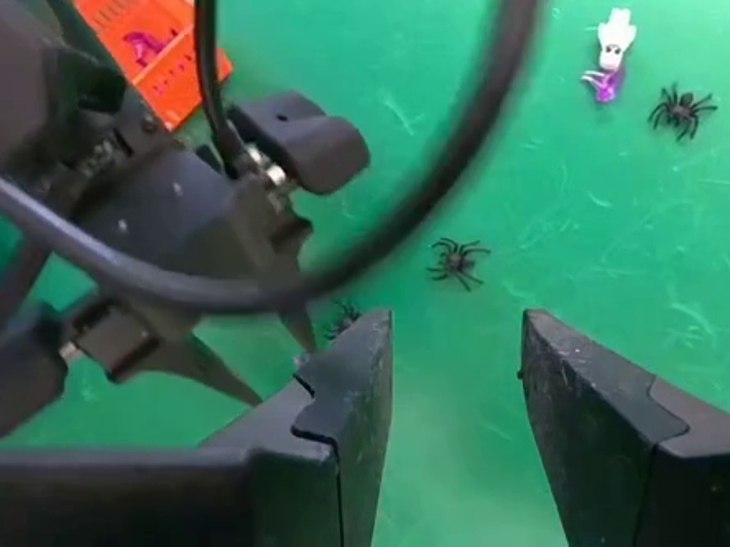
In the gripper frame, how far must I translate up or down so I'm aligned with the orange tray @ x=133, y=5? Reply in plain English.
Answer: That's 8.7 cm up, gripper frame.
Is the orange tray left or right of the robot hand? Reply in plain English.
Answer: The orange tray? left.
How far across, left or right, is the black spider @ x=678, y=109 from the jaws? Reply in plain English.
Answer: That's 12.8 cm right.
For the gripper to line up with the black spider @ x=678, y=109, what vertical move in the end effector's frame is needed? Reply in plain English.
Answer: Estimate: 2.5 cm up.
